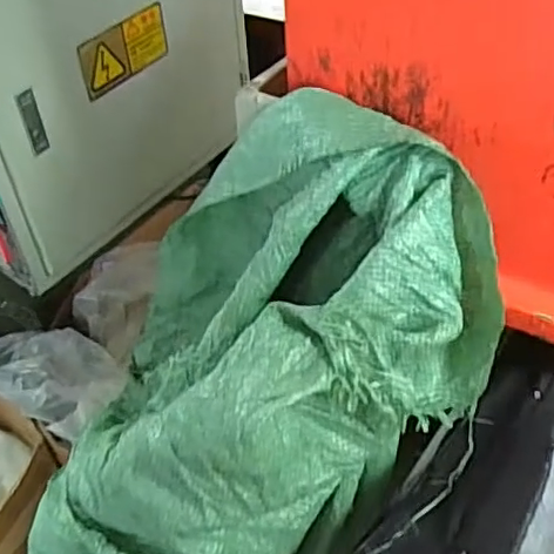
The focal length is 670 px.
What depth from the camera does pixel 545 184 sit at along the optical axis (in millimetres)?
474

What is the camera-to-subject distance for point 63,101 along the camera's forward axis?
82.0 centimetres

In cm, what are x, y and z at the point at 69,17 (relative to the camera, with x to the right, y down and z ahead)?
(-24.9, -31.3, 77.8)

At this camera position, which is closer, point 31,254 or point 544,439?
point 544,439

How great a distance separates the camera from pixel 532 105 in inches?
17.48

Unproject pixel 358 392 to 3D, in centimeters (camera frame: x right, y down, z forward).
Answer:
(5.2, 7.3, 43.7)

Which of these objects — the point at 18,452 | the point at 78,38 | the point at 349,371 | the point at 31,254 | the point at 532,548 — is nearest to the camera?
the point at 349,371

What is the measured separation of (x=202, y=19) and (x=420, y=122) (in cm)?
58.4

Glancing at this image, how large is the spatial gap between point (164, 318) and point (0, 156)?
0.949 ft

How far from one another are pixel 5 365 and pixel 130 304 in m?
0.240

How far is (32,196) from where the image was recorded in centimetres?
84.8

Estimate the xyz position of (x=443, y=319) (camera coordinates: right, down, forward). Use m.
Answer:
(0.109, 0.028, 0.451)

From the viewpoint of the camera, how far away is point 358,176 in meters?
0.486

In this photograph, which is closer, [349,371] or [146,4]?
[349,371]

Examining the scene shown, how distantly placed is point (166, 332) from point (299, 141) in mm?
451

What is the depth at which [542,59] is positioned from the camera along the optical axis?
42.2 cm

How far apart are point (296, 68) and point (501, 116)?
0.164 metres

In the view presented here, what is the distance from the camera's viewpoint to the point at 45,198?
2.837 ft

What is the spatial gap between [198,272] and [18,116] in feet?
0.947

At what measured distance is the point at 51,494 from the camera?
0.633 metres

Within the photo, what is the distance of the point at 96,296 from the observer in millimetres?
1227

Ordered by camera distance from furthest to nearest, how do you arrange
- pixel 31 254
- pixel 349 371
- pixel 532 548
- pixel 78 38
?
1. pixel 31 254
2. pixel 78 38
3. pixel 532 548
4. pixel 349 371

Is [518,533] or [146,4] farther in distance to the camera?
[146,4]
